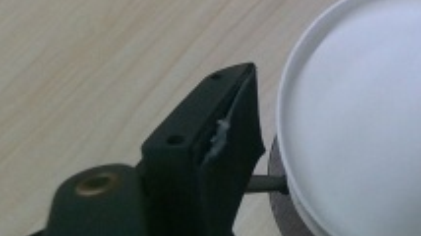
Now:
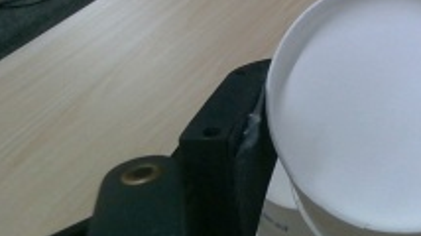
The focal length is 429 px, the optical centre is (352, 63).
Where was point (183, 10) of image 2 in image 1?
out of view
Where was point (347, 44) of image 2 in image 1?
moved
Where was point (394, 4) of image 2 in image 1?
moved
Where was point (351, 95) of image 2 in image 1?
moved
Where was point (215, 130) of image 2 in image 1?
on the gripper
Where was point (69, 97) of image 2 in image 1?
out of view
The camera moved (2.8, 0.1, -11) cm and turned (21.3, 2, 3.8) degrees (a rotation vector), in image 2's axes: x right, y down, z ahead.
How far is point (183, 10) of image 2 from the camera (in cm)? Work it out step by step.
In image 1: out of view, so can't triangulate
Estimated depth ≈ 44.1 cm
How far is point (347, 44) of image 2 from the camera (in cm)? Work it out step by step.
In image 1: it moved, so can't triangulate
Estimated depth ≈ 9.0 cm
